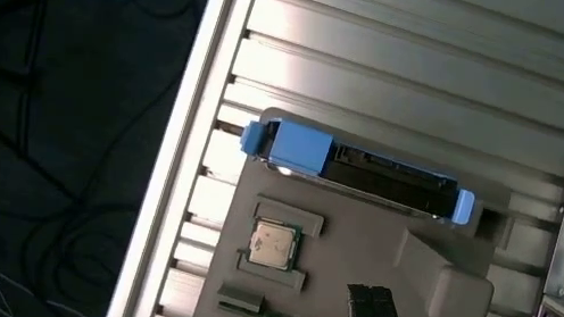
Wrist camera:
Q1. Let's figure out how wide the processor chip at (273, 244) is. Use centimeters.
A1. 3.5

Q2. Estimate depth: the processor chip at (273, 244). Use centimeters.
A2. 35.2

